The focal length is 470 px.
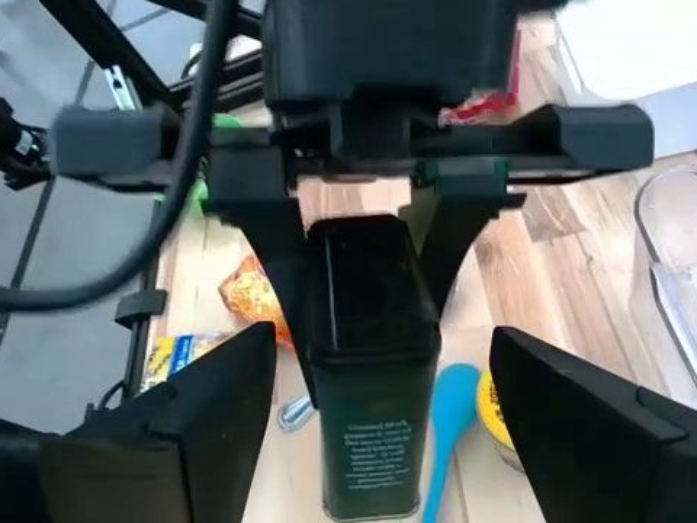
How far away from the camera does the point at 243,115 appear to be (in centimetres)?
58.5

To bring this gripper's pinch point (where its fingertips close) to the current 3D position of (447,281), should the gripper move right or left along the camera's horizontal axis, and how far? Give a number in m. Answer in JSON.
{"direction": "right", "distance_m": 0.024}

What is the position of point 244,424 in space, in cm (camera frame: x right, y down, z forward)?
(-1.8, 2.8, 8.1)

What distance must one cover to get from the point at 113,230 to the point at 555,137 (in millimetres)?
2199

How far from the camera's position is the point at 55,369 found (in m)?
1.728

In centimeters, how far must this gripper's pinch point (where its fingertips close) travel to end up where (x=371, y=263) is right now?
2.7

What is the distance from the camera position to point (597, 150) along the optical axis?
0.139 meters

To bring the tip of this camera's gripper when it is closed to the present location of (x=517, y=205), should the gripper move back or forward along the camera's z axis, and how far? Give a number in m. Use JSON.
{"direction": "forward", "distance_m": 0.034}

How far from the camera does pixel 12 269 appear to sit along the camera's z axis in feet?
7.063

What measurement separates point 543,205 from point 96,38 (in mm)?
490

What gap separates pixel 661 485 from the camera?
5.6 centimetres

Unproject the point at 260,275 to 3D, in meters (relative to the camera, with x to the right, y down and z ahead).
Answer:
(-0.073, 0.012, 0.393)

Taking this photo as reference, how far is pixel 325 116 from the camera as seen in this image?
13.2 cm

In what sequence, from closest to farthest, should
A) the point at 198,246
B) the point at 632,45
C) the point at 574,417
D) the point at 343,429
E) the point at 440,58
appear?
the point at 574,417, the point at 440,58, the point at 343,429, the point at 632,45, the point at 198,246

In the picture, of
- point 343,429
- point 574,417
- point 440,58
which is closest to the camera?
point 574,417

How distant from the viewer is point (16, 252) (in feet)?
7.226

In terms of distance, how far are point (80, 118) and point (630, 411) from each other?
139mm

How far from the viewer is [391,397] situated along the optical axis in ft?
0.382

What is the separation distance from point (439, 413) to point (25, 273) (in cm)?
237.6

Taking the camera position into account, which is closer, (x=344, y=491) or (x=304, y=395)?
(x=344, y=491)

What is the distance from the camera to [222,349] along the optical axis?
0.286ft

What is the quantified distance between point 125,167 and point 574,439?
0.121m

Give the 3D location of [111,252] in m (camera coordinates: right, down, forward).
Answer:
(-1.012, -0.040, 1.987)

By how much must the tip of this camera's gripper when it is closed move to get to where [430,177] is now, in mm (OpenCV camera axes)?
(16, -45, 36)

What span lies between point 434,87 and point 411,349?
58 millimetres

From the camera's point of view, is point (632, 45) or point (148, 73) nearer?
point (632, 45)

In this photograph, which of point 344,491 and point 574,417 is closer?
point 574,417
